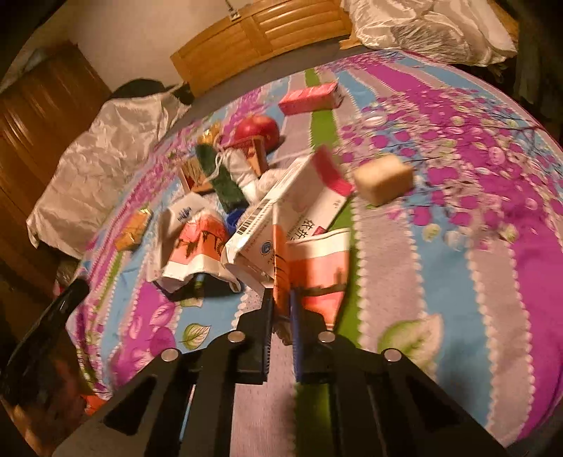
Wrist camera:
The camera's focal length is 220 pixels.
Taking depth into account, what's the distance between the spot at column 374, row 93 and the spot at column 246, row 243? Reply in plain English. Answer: The spot at column 374, row 93 and the spot at column 246, row 243 are 397mm apart.
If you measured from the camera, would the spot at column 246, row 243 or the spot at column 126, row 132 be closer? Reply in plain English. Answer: In this photo, of the spot at column 246, row 243 and the spot at column 126, row 132, the one closer to the camera is the spot at column 246, row 243.
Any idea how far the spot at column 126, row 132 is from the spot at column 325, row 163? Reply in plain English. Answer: Measured point to point, the spot at column 126, row 132 and the spot at column 325, row 163 are 1750mm apart.
